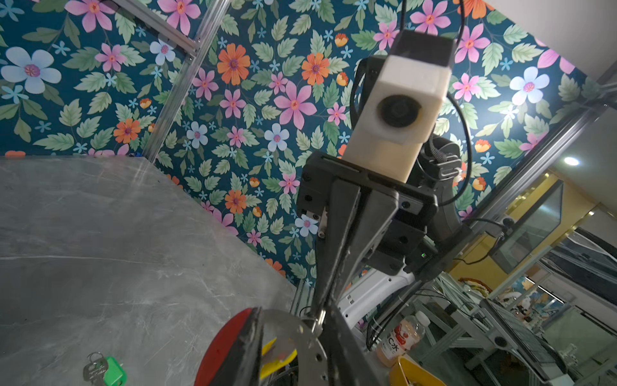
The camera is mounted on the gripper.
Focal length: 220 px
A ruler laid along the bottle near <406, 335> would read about 20 centimeters.
